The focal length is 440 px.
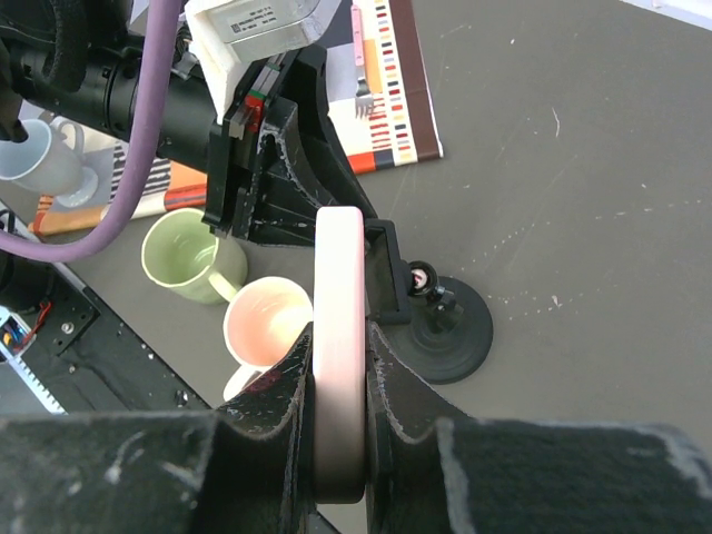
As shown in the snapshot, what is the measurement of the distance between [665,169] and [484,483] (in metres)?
0.563

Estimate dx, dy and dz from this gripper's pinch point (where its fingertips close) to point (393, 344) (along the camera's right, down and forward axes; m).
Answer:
(0.042, 0.056, 0.302)

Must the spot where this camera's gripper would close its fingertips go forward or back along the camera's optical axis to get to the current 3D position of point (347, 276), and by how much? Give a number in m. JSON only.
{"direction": "back", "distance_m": 0.046}

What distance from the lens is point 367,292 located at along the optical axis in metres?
0.297

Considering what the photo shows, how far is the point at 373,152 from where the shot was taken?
1.748ft

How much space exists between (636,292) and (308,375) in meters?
0.446

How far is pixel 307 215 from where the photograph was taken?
258 millimetres

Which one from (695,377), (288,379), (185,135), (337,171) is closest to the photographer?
(288,379)

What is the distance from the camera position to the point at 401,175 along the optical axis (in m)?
0.528

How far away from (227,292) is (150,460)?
41.5 centimetres

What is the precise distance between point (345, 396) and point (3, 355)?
2.087 feet

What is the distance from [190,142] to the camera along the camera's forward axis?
8.78 inches

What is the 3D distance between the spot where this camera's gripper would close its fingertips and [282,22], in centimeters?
11.2

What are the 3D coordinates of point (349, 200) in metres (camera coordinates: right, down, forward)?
(-0.004, -0.044, 0.277)

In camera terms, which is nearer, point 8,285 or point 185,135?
point 185,135

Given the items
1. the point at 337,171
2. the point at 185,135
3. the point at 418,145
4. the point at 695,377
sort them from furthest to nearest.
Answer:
1. the point at 418,145
2. the point at 695,377
3. the point at 337,171
4. the point at 185,135

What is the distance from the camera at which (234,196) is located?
0.244 m

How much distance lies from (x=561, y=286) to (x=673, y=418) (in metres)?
0.153

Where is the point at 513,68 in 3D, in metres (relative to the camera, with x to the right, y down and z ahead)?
(0.200, -0.257, 0.549)

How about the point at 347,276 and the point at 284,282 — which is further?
the point at 284,282

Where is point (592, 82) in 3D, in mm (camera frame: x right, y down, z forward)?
(286, -227, 521)

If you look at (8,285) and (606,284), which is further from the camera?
(8,285)

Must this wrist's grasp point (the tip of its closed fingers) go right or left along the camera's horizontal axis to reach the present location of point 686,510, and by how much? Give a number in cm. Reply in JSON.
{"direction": "right", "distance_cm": 2.7}

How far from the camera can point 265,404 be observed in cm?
8.0

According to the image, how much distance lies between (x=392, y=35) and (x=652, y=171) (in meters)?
0.374

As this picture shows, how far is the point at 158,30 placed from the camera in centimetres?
12.3

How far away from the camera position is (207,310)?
0.516 metres
